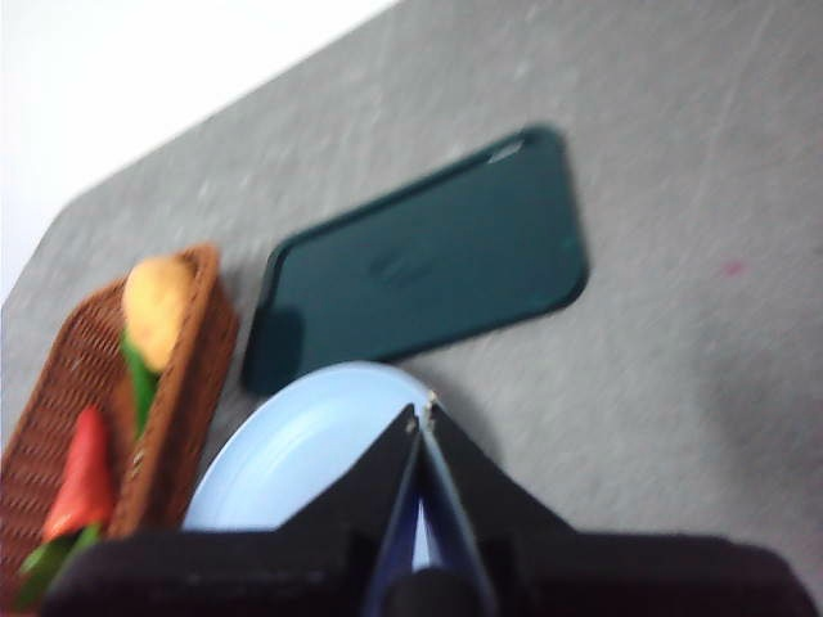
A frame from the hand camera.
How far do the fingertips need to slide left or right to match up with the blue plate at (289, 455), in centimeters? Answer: left: 8.5 centimeters
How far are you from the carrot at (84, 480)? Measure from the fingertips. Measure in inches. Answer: 16.0 inches
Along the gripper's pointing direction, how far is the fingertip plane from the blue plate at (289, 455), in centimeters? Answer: 21.0 centimeters
